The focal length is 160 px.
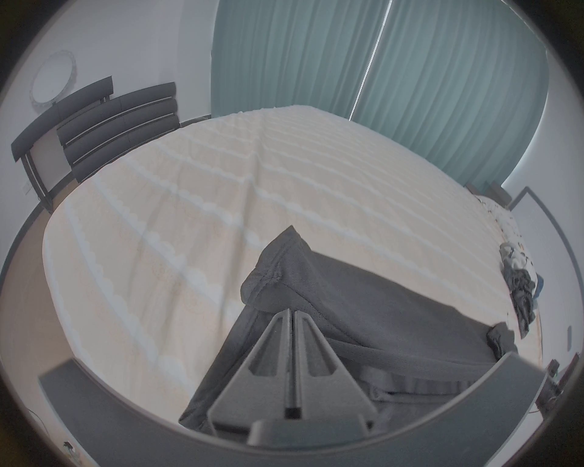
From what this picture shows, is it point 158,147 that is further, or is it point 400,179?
point 400,179

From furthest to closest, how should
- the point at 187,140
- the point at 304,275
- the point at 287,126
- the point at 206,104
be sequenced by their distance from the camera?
the point at 206,104, the point at 287,126, the point at 187,140, the point at 304,275

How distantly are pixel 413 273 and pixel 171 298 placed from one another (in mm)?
299

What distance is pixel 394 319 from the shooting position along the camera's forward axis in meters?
0.131

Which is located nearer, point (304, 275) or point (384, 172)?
point (304, 275)

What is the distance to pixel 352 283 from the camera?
15.5 cm

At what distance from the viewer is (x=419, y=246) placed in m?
0.232

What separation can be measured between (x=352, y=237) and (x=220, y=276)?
0.562 feet

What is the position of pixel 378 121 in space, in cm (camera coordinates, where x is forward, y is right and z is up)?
(107.6, 76.5, 96.8)

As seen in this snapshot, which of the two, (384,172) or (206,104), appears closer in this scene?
(384,172)

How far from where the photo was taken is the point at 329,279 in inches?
5.97

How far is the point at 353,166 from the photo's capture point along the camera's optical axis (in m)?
0.367

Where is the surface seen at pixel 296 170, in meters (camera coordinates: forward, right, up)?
(0.291, 0.011, 0.121)

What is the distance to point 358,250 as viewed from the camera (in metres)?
0.198

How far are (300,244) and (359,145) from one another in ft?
1.745

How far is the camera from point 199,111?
1.511 metres

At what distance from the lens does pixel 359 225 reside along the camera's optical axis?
229mm

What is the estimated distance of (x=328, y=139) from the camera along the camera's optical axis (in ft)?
1.532

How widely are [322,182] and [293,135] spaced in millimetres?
255

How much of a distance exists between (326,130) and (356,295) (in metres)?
0.632

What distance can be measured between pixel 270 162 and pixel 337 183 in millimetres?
138

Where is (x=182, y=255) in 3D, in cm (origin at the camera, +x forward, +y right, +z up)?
(14.5, -11.4, -2.3)

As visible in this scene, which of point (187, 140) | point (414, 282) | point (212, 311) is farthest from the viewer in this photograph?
point (187, 140)
